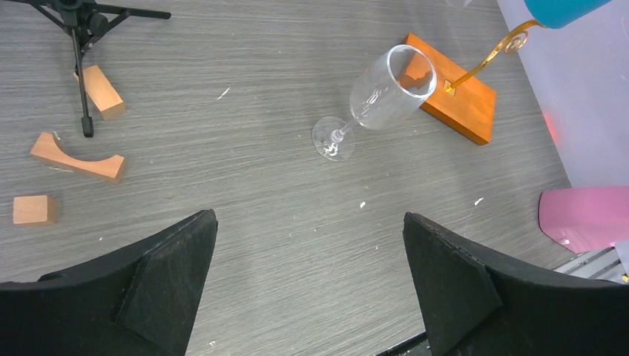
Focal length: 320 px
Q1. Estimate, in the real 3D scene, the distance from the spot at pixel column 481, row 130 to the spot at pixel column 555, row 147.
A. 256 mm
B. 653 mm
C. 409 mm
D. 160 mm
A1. A

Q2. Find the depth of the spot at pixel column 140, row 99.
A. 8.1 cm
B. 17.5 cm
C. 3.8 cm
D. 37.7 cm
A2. D

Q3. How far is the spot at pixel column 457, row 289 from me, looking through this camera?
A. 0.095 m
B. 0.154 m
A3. A

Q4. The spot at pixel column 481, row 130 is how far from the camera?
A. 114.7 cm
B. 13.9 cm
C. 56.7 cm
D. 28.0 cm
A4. C

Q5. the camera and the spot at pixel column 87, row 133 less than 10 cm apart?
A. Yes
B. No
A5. B

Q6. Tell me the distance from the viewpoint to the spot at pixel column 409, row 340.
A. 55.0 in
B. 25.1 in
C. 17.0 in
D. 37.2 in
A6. C

